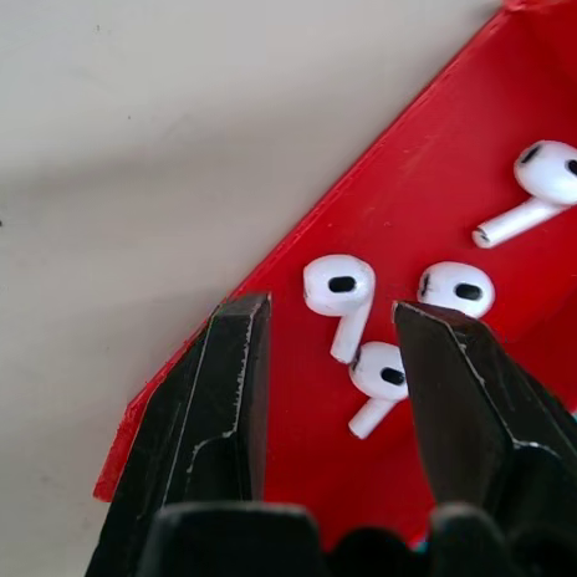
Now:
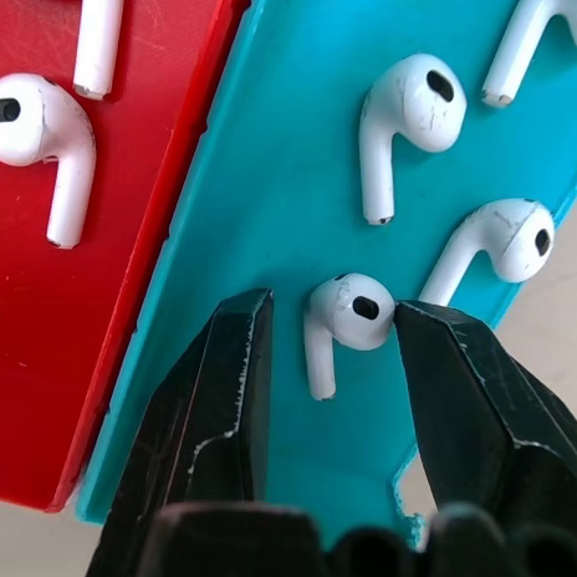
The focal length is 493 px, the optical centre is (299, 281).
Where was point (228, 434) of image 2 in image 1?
on the gripper
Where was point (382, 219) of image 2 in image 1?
hidden
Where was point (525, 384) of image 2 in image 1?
on the gripper
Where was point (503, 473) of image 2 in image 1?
on the gripper
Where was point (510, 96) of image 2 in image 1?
out of view
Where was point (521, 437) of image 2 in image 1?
on the gripper
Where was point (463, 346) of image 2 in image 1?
on the gripper
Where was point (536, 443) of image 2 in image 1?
on the gripper
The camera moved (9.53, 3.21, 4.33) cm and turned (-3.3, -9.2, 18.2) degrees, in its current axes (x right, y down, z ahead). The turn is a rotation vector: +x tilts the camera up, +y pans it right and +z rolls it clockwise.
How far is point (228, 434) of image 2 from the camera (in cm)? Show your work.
Match in image 1: it moves with the camera, so can't triangulate
Estimated depth ≈ 5.8 cm
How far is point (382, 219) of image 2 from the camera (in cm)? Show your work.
Match in image 1: hidden, so can't triangulate
Estimated depth ≈ 9.6 cm
